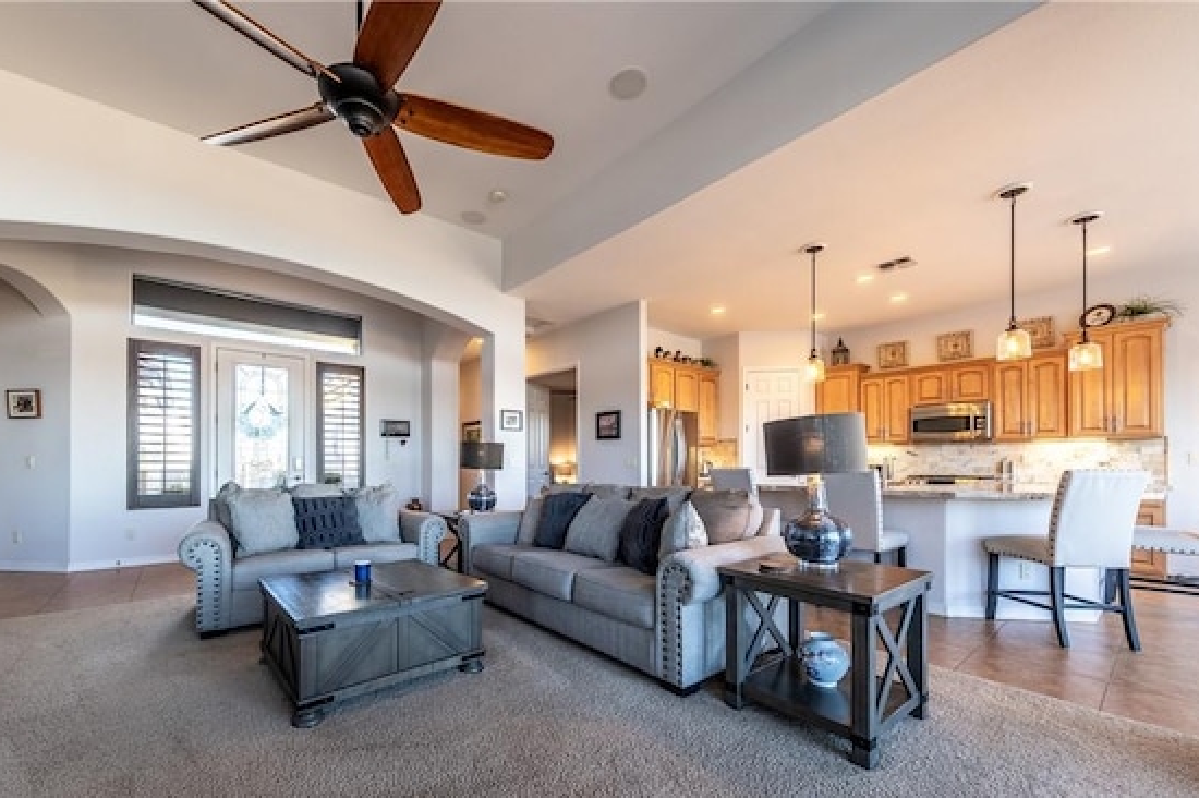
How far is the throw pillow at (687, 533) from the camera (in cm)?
262.5
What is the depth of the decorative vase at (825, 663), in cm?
216.0
